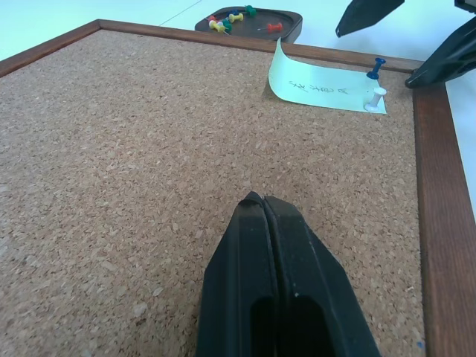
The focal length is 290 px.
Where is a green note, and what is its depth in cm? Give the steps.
Pixel: (298, 82)
Edges: (272, 65), (366, 102)
Span in pixels = √((366 − 272)² + (102 − 65)²) = 101 px
Real span ≈ 6.3 cm
Distance = focal length × real span / span in pixels = 290 × 6.3 / 101 = 18.1 cm
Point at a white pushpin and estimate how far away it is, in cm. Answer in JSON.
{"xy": [370, 107], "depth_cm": 16.2}
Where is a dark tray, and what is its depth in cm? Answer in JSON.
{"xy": [247, 27], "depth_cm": 26.6}
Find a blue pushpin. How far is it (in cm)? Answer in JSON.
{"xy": [372, 74], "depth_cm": 18.8}
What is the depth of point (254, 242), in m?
0.07
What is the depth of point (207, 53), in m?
0.22
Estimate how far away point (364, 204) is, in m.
0.11
